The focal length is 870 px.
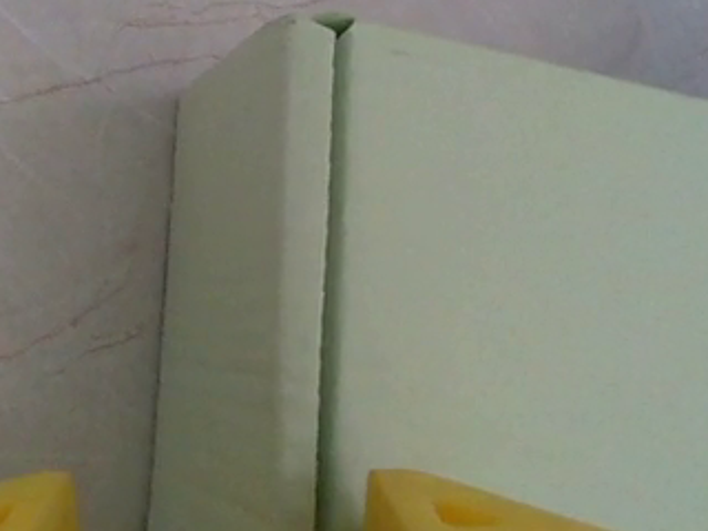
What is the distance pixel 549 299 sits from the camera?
0.12 meters

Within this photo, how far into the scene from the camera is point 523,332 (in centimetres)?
11.8

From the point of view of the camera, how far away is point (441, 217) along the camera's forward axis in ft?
0.36

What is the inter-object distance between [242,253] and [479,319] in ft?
0.10

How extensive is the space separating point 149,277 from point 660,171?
3.02 inches

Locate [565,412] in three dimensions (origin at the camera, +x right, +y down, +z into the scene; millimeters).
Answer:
(27, 19, 121)

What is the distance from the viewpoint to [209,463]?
0.11 metres

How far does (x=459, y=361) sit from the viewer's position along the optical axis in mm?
111

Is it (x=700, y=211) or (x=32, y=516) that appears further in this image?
(x=700, y=211)

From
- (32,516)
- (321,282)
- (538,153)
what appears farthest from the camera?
(538,153)

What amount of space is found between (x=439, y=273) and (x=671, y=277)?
43 millimetres

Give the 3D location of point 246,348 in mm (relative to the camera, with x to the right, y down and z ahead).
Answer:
(-13, 10, 103)

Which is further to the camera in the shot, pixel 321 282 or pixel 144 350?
pixel 144 350

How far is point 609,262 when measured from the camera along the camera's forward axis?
0.13 m

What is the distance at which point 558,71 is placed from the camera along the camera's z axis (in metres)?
0.13

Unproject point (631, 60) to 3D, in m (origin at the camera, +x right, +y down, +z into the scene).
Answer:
(0.082, -0.062, 0.270)

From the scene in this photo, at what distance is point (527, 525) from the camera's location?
0.266 feet

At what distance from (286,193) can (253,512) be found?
0.116 ft

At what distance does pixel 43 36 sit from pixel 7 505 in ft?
0.21

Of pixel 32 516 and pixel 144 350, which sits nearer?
pixel 32 516

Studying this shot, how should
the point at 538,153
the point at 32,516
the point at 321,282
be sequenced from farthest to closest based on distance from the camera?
the point at 538,153, the point at 321,282, the point at 32,516

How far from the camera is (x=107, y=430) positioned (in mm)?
120
